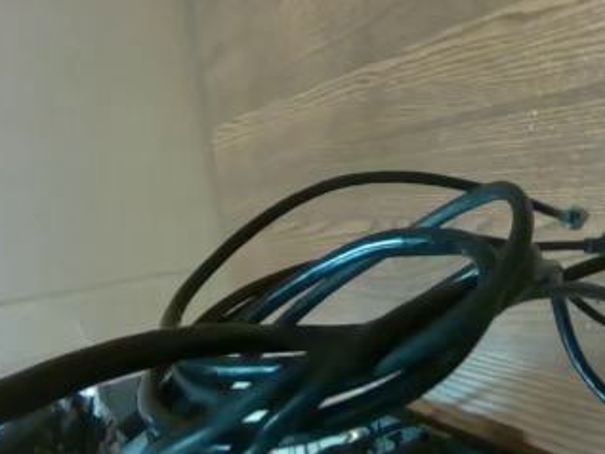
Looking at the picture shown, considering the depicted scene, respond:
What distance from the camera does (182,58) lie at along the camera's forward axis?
3.492ft

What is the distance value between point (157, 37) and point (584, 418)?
87.7 centimetres

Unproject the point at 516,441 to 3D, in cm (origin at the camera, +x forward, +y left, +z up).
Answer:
(51.8, -18.4, -18.5)

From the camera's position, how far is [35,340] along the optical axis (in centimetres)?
96.6

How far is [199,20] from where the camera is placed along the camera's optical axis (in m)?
1.037

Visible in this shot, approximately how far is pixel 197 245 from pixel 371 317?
0.453 m

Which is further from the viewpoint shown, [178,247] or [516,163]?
[178,247]

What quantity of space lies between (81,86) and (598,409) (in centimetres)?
86.1

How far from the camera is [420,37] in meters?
0.548

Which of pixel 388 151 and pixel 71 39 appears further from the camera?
pixel 71 39

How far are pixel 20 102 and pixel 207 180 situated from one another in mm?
294

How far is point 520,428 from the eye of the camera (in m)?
0.511

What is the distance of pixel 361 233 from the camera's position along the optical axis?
2.285 ft

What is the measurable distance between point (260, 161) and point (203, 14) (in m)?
0.290

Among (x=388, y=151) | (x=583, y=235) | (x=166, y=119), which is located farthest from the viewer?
(x=166, y=119)

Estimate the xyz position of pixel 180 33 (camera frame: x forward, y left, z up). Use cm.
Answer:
(106.3, 19.9, 32.5)

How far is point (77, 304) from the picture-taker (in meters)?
0.990

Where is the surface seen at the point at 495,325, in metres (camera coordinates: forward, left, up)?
(0.521, -0.167, -0.085)

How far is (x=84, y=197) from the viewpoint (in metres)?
0.996

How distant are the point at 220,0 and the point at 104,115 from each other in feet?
0.835

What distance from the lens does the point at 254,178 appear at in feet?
3.062

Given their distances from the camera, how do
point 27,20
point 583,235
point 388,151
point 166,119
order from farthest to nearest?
point 166,119, point 27,20, point 388,151, point 583,235

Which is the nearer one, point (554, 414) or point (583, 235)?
point (583, 235)
